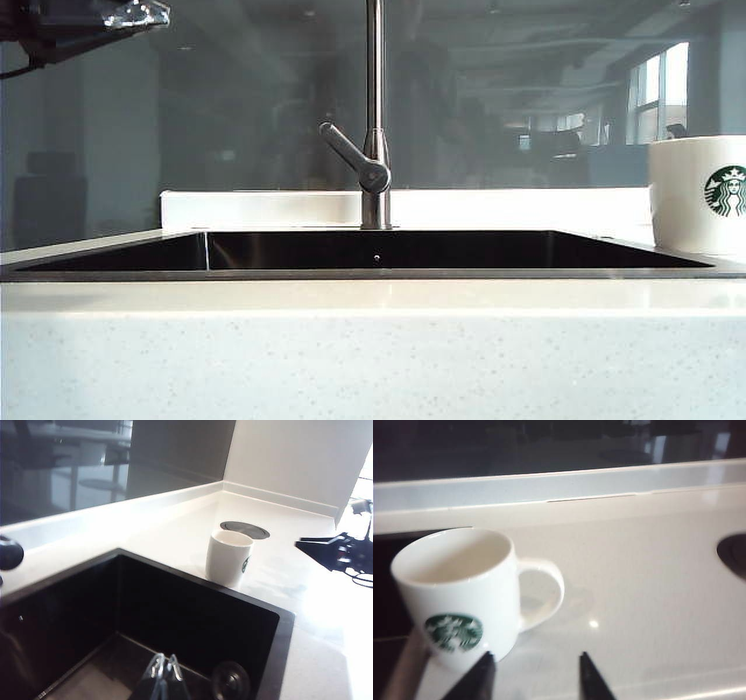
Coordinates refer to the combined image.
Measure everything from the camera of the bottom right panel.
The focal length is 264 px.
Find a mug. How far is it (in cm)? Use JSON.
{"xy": [461, 595], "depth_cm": 16.7}
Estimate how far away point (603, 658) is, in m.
0.222
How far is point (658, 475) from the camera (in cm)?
54.9
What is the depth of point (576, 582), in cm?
31.3
